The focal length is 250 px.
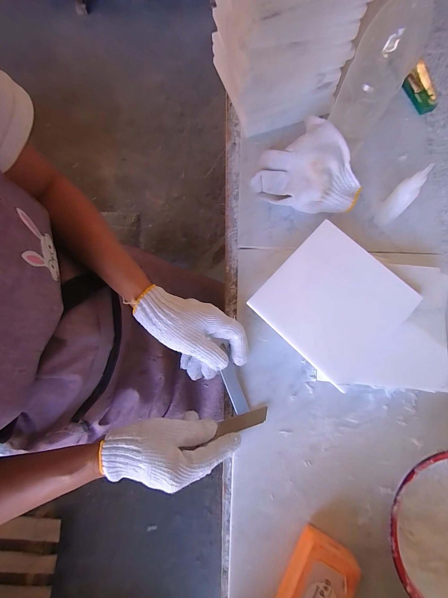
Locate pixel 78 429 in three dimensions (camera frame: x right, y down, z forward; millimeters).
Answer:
(-202, 181, 343)

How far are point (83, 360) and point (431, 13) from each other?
845 millimetres

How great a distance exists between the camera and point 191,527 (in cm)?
98.4

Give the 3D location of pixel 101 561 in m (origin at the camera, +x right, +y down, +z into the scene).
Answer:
(-0.454, 0.971, 0.913)

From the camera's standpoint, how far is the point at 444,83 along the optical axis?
43.1 centimetres

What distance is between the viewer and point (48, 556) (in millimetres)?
832

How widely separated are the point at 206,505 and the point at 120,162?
5.387 ft

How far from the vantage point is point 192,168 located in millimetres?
1321

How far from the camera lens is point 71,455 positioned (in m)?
0.28

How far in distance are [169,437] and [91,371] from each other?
0.13 metres

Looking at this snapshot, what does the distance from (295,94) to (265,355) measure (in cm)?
38.7

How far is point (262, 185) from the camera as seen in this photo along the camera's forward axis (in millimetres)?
353

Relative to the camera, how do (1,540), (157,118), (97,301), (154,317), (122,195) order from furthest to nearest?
(157,118)
(122,195)
(1,540)
(97,301)
(154,317)

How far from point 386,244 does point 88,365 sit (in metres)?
0.44

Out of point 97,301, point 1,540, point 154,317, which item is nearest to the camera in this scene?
point 154,317

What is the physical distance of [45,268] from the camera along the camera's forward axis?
0.23 meters

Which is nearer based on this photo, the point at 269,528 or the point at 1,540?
the point at 269,528

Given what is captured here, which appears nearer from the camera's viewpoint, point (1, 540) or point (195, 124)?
point (1, 540)

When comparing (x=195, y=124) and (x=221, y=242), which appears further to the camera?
(x=195, y=124)

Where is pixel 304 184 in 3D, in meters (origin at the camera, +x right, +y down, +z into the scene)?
(0.110, -0.156, 0.336)

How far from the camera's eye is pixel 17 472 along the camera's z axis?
0.867 feet

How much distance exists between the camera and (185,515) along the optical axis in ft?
3.30

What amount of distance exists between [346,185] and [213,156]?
1149 mm
